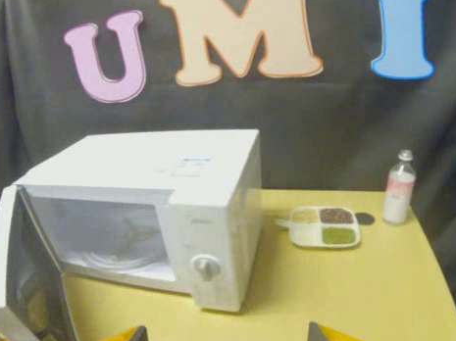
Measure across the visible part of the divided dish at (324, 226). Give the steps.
Real size ≈ 16.1 cm
Edge pixels: (287, 227), (359, 227)
Size in pixels = 359 - 287 = 72 px
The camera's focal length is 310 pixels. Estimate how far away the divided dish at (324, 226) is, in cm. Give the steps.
Depth = focal length * real size / size in pixels = 310 * 16.1 / 72 = 69.3 cm
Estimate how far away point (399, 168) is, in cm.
58.9
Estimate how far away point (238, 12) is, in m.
0.599
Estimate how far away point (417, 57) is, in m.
0.551
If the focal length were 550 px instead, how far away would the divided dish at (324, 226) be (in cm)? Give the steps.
Depth = focal length * real size / size in pixels = 550 * 16.1 / 72 = 123.0 cm
